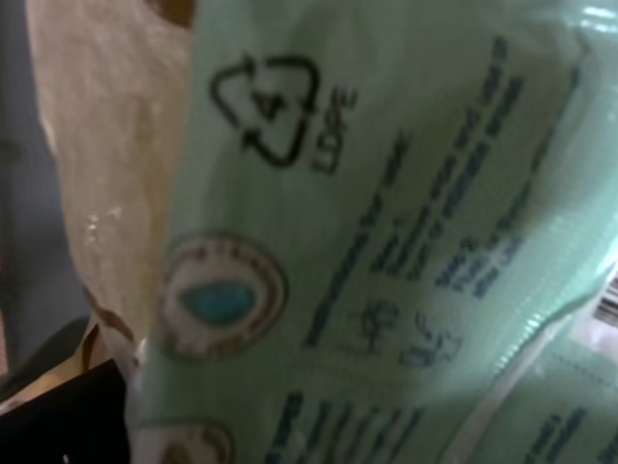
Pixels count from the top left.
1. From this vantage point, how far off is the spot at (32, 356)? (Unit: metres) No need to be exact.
0.12 m
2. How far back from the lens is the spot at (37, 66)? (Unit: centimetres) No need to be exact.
7 cm
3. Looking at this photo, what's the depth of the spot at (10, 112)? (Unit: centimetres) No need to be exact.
9 cm
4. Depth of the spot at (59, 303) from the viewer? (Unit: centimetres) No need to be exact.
12 cm
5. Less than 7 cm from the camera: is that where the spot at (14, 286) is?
no
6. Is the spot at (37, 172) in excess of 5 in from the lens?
no
